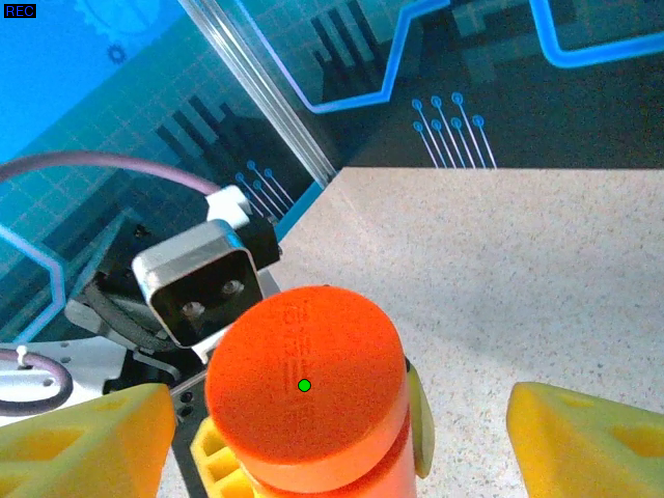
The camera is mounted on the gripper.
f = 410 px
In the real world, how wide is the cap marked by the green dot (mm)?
45
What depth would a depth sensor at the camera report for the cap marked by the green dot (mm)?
91
